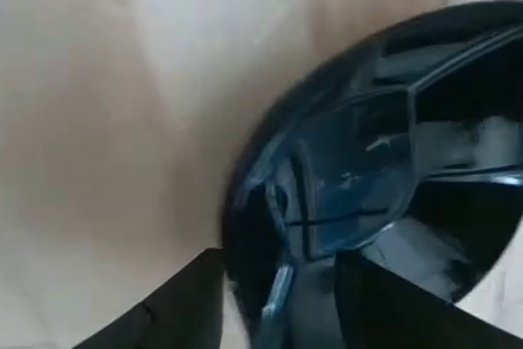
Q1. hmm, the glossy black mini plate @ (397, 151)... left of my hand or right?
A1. right

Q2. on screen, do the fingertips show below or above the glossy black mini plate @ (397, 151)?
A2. below

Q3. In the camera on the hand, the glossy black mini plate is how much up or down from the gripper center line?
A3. up 0.029 m

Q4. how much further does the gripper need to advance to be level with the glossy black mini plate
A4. 0.007 m

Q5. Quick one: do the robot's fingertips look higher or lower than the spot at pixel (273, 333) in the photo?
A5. higher

